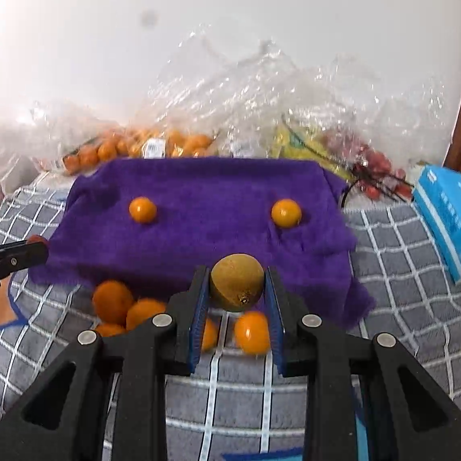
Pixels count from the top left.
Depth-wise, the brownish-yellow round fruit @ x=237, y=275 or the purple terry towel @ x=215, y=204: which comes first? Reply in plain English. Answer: Of the purple terry towel @ x=215, y=204 and the brownish-yellow round fruit @ x=237, y=275, the one nearer the lens is the brownish-yellow round fruit.
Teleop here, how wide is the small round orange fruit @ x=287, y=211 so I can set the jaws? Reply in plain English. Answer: The small round orange fruit @ x=287, y=211 measures 0.035 meters across.
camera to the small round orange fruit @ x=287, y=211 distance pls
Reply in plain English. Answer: The estimated depth of the small round orange fruit @ x=287, y=211 from the camera is 0.274 meters.
